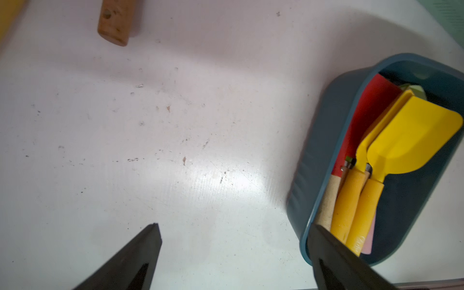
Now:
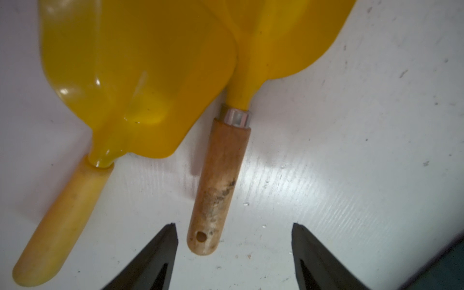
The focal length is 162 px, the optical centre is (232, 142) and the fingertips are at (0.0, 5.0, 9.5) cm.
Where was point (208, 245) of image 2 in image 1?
[113, 24]
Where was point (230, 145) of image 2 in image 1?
out of view
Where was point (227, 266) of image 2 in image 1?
[149, 121]
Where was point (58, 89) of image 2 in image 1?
out of view
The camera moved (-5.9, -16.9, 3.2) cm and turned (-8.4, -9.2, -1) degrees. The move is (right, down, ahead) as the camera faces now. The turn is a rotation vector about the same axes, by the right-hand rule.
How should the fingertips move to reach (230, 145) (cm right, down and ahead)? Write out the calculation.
Match in image 1: out of view, so can't triangulate
Depth by eye: about 8.4 cm
Right of the camera = (x - centre x) * depth / focal length = (230 - 232) * 8.4 / 162 = -0.1 cm
Down from the camera = (y - centre y) * depth / focal length = (145 - 142) * 8.4 / 162 = 0.2 cm
Offset = (right, down, depth) - fingertips = (-0.1, 0.2, 8.4) - (0.0, 5.0, 9.5) = (-0.1, -4.8, -1.1) cm
If I closed now, would that point be between the fingertips? no
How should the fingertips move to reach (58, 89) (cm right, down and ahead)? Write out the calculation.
Match in image 1: out of view, so can't triangulate
Depth by eye: about 8.2 cm
Right of the camera: about -8.8 cm
Down from the camera: about -2.5 cm
Offset = (right, down, depth) - fingertips = (-8.8, -2.5, 8.2) - (0.0, 5.0, 9.5) = (-8.8, -7.5, -1.3) cm
If I closed now, would that point be between the fingertips? no
